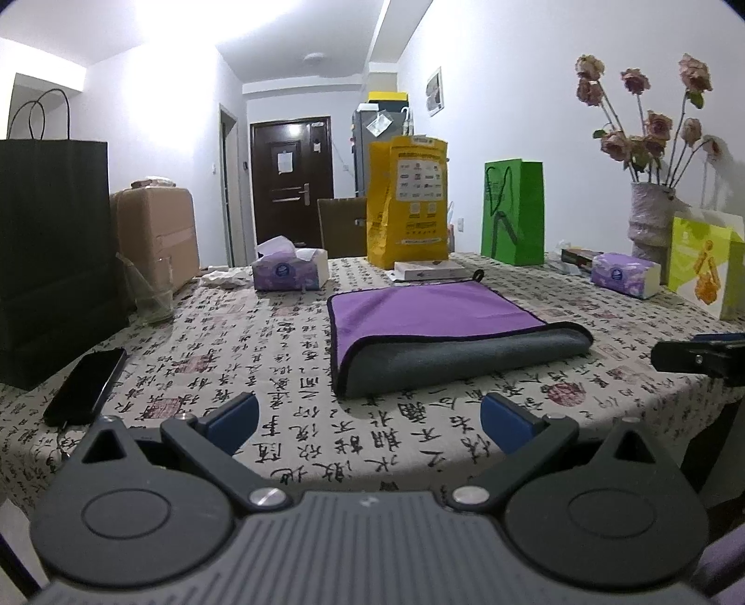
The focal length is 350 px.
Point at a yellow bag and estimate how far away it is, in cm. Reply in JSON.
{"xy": [407, 192], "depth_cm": 73.7}
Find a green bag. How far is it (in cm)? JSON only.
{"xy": [513, 183], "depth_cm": 77.5}
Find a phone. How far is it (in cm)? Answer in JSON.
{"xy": [81, 395], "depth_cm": 26.8}
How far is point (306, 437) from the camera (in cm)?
25.2
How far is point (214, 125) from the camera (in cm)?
299.3
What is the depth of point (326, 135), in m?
4.55
